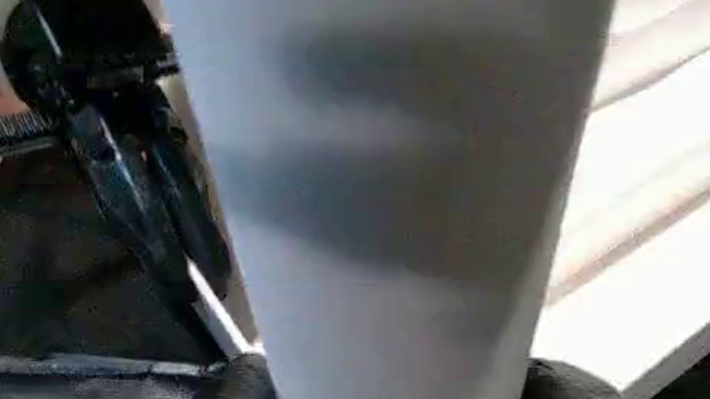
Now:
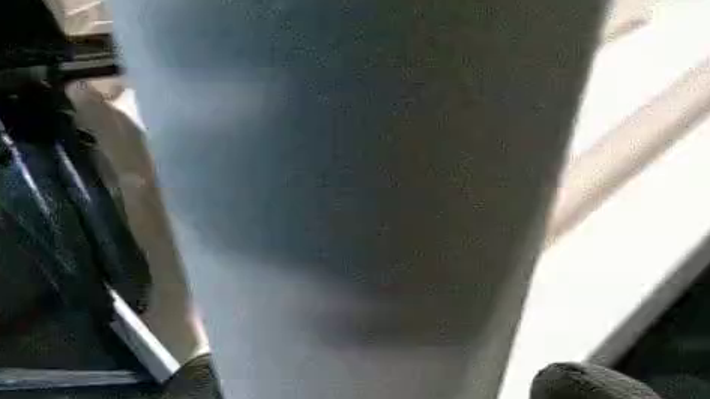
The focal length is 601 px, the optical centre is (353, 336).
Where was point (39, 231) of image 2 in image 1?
[124, 213]
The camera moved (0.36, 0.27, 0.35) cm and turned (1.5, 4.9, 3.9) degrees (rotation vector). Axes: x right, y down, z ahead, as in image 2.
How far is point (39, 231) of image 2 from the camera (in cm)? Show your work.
In image 1: (124, 213)
Lens distortion: small
Without the rotation = (124, 213) rotated by (-1.5, -4.9, -3.9) degrees = (57, 243)
Shift in x = 57 − 39 = 18 px
Pixels from centre = 57 − 353 = -296 px
Depth = (focal length × move right − pixels from centre × move ahead) / shift = (601 × 0.36 − (-296) × 0.35) / 18 = (216.36 − (-103.6)) / 18 = 319.96 / 18 = 17.8 cm
